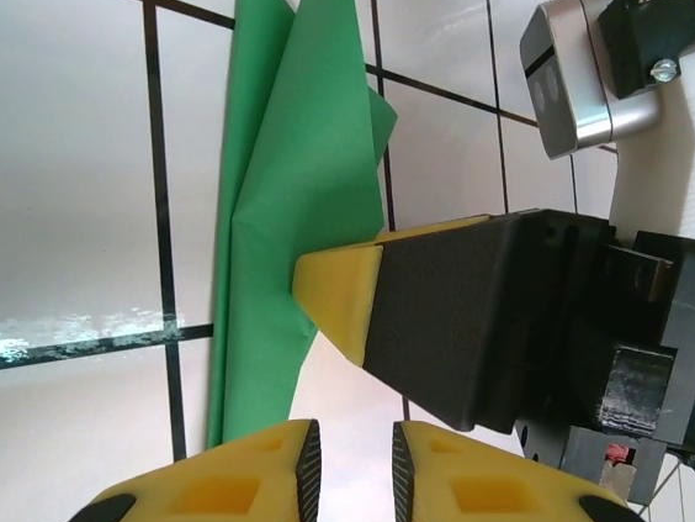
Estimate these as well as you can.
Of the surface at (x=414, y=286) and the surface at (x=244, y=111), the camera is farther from the surface at (x=244, y=111).
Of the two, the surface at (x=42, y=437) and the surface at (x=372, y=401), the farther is the surface at (x=372, y=401).
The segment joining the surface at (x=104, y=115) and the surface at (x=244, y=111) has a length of 4.5 cm.
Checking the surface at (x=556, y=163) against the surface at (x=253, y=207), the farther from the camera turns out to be the surface at (x=556, y=163).
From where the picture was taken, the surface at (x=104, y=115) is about 13.3 cm away.
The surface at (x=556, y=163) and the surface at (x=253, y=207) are 24.7 cm apart.
